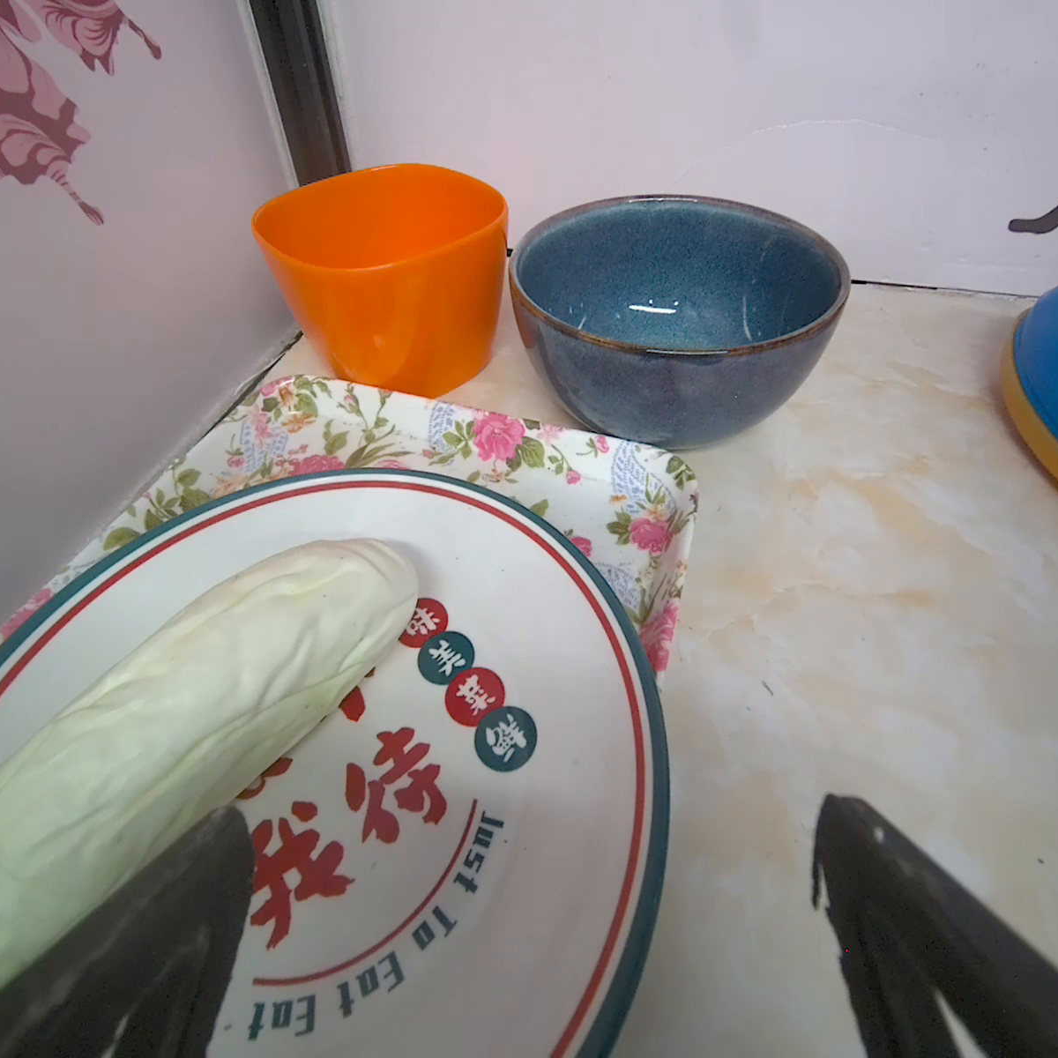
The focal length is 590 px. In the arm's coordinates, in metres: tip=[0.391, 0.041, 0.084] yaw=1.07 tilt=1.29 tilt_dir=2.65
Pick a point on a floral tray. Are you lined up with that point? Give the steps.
Floral tray: pixel (588, 459)
Spot straight below the gripper: (532, 941)
Gap right in the image ≈ 0.026 m
Gap up in the image ≈ 0.161 m
Image right, in the arm's axes = (cos(yaw), sin(yaw)) = (cos(1.07), sin(1.07)) = (0.480, 0.877)
Image up, in the arm's axes = (-sin(yaw), cos(yaw)) = (-0.877, 0.480)
Move = gap right × image right + gap up × image up = 0.026 × (0.480, 0.877) + 0.161 × (-0.877, 0.480) = (-0.129, 0.100) m
Goal = tip + move = (0.391, 0.041) + (-0.129, 0.100) = (0.262, 0.141) m
Distance to move = √((-0.129)² + 0.100²) = 0.163 m
Lined up (within 0.02 m)? 0.163 ≥ 0.02, so no
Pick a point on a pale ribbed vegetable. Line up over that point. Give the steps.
Pale ribbed vegetable: pixel (167, 733)
Spot straight below the gripper: (532, 941)
Gap right in the image ≈ -0.079 m
Gap up in the image ≈ 0.028 m
Image right, in the arm's axes = (cos(yaw), sin(yaw)) = (cos(1.07), sin(1.07)) = (0.480, 0.877)
Image up, in the arm's axes = (-sin(yaw), cos(yaw)) = (-0.877, 0.480)
Move = gap right × image right + gap up × image up = -0.079 × (0.480, 0.877) + 0.028 × (-0.877, 0.480) = (-0.062, -0.056) m
Goal = tip + move = (0.391, 0.041) + (-0.062, -0.056) = (0.329, -0.015) m
Distance to move = √((-0.062)² + (-0.056)²) = 0.084 m
Lined up before the move (within 0.02 m)? 0.084 ≥ 0.02, so no
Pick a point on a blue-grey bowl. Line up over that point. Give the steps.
Blue-grey bowl: pixel (676, 312)
Spot straight below the gripper: (532, 941)
Gap right in the image ≈ 0.076 m
Gap up in the image ≈ 0.247 m
Image right, in the arm's axes = (cos(yaw), sin(yaw)) = (cos(1.07), sin(1.07)) = (0.480, 0.877)
Image up, in the arm's axes = (-sin(yaw), cos(yaw)) = (-0.877, 0.480)
Move = gap right × image right + gap up × image up = 0.076 × (0.480, 0.877) + 0.247 × (-0.877, 0.480) = (-0.180, 0.185) m
Goal = tip + move = (0.391, 0.041) + (-0.180, 0.185) = (0.211, 0.226) m
Distance to move = √((-0.180)² + 0.185²) = 0.258 m
Lined up before the move (within 0.02 m)? 0.258 ≥ 0.02, so no
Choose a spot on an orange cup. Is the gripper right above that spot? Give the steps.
Orange cup: pixel (383, 274)
Spot straight below the gripper: (532, 941)
Gap right in the image ≈ -0.057 m
Gap up in the image ≈ 0.199 m
Image right, in the arm's axes = (cos(yaw), sin(yaw)) = (cos(1.07), sin(1.07)) = (0.480, 0.877)
Image up, in the arm's axes = (-sin(yaw), cos(yaw)) = (-0.877, 0.480)
Move = gap right × image right + gap up × image up = -0.057 × (0.480, 0.877) + 0.199 × (-0.877, 0.480) = (-0.202, 0.046) m
Goal = tip + move = (0.391, 0.041) + (-0.202, 0.046) = (0.189, 0.087) m
Distance to move = √((-0.202)² + 0.046²) = 0.207 m
Lined up (within 0.02 m)? 0.207 ≥ 0.02, so no
